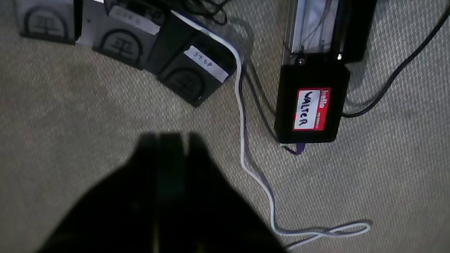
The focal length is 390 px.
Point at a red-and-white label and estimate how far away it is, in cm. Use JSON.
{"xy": [313, 98], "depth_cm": 61.9}
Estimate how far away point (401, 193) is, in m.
0.855
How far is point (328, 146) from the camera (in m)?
0.799
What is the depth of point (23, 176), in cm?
88.1
